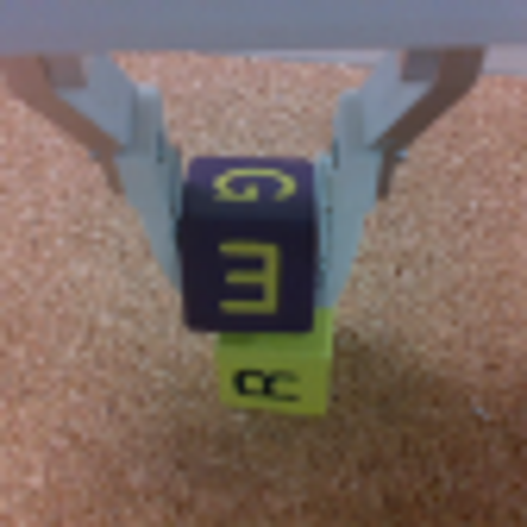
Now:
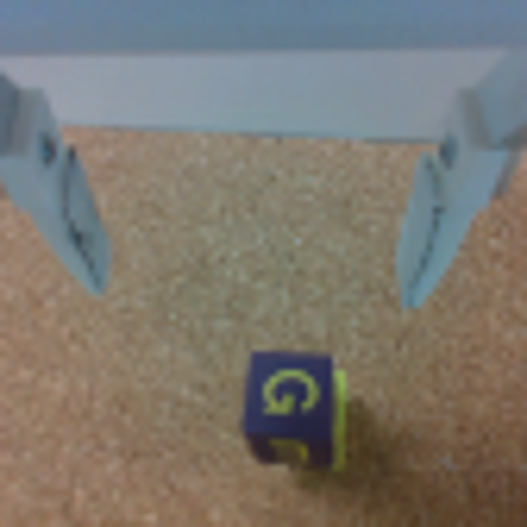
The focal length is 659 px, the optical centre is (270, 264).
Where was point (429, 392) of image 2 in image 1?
[446, 322]
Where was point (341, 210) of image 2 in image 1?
[323, 130]
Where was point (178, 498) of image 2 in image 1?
[83, 453]
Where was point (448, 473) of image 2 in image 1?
[480, 421]
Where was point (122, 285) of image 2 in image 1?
[32, 197]
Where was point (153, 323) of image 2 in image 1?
[70, 239]
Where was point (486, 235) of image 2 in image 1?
[504, 159]
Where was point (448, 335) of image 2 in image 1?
[465, 259]
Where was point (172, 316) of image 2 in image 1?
[97, 232]
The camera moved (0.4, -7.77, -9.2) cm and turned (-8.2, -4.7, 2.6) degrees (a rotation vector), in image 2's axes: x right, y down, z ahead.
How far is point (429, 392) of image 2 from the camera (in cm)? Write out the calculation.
Match in image 1: (446, 322)
Lens distortion: small
Corrected for the turn = (446, 322) rotated by (8.2, 4.7, -2.6) degrees = (505, 218)
Disparity in y = 218 - 392 = -174 px
Pixels from centre = 218 - 264 = -46 px
Depth = (focal length × move down - pixels from centre × move ahead) / disparity = (659 × (-7.77) - (-46) × (-9.2)) / (-174) = (-5120.43 - 423.2) / (-174) = -5543.63 / (-174) = 31.9 cm
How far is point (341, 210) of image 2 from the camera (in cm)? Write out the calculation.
Match in image 1: (323, 130)
Lens distortion: small
Corrected for the turn = (323, 130) rotated by (8.2, 4.7, -2.6) degrees = (373, 23)
Disparity in y = 23 - 210 = -187 px
Pixels from centre = 23 - 264 = -241 px
Depth = (focal length × move down - pixels from centre × move ahead) / disparity = (659 × (-7.77) - (-241) × (-9.2)) / (-187) = (-5120.43 - 2217.2) / (-187) = -7337.63 / (-187) = 39.2 cm
